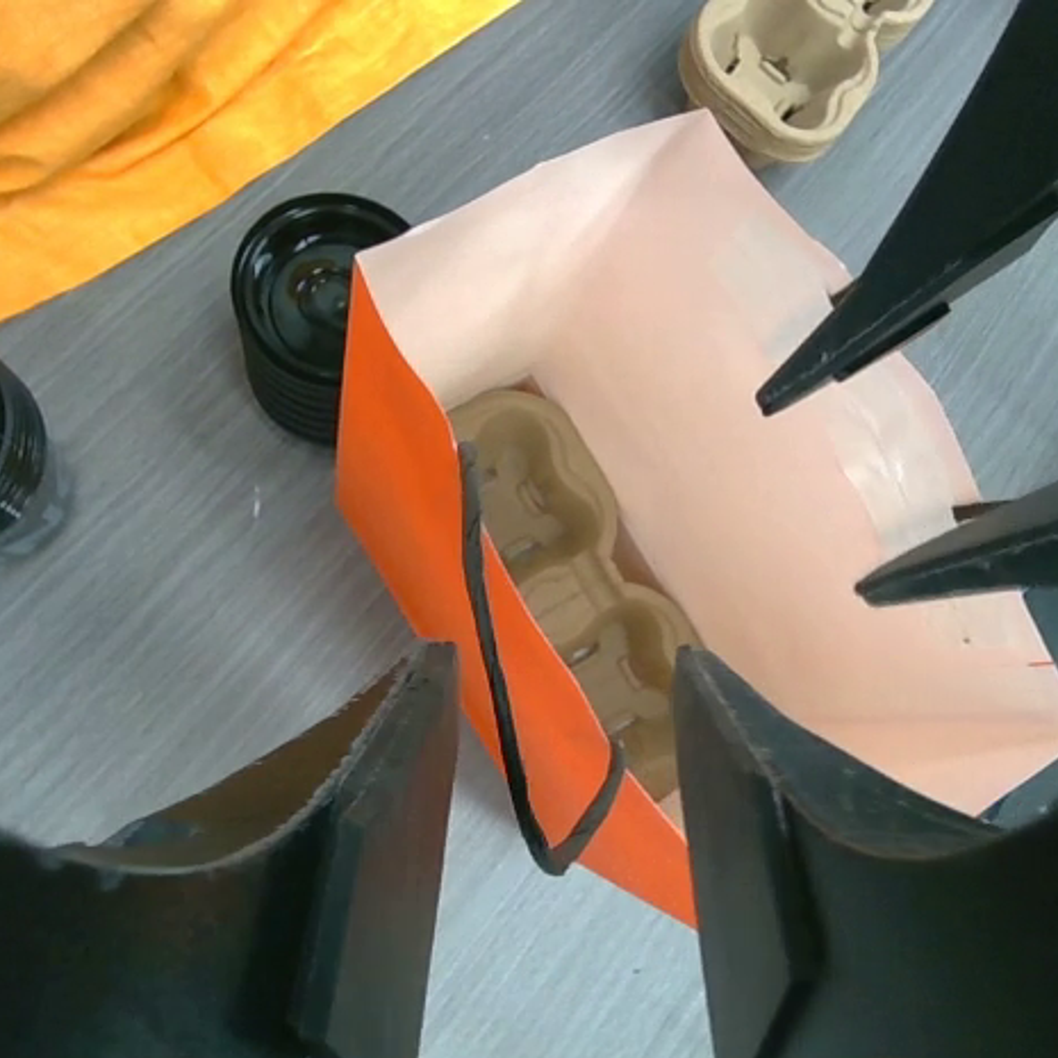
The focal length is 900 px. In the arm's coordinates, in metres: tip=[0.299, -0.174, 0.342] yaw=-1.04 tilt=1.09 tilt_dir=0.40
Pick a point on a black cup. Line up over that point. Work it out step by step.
Black cup: at (294, 255)
Going straight down, the gripper lands at: (420, 709)
Error right in the picture ≈ -0.068 m
Error up in the picture ≈ 0.195 m
Picture right, in the arm's axes = (cos(yaw), sin(yaw)) = (cos(-1.04), sin(-1.04)) = (0.506, -0.862)
Picture up, in the arm's axes = (-sin(yaw), cos(yaw)) = (0.862, 0.506)
Move = error right * picture right + error up * picture up = -0.068 * (0.506, -0.862) + 0.195 * (0.862, 0.506) = (0.134, 0.157) m
Target = tip + move = (0.299, -0.174) + (0.134, 0.157) = (0.433, -0.017) m
Length of the move = sqrt(0.134^2 + 0.157^2) = 0.206 m
Lined up to begin with (within 0.02 m)? 0.206 >= 0.02, so no
